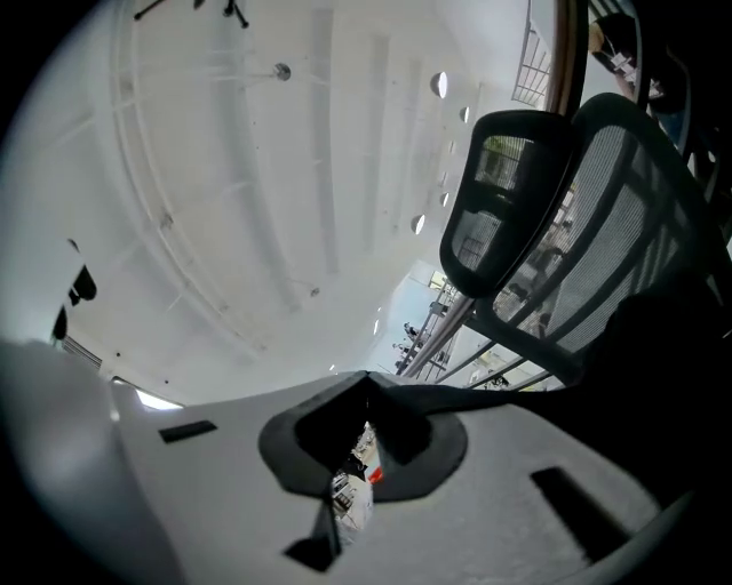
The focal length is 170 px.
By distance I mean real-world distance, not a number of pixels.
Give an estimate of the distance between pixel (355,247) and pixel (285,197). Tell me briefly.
Close to 2.14 meters.
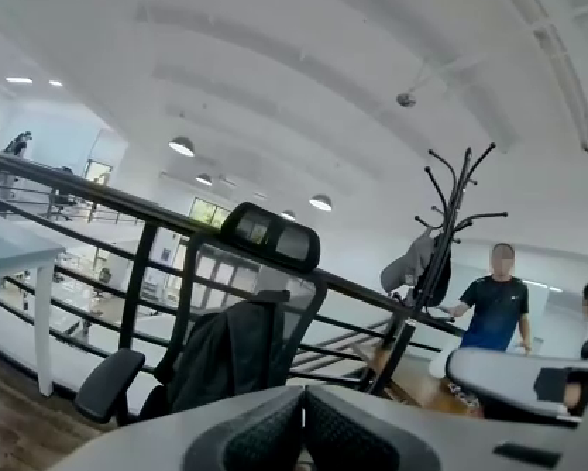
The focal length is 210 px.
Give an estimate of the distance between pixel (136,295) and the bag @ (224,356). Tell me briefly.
Close to 0.73 meters.
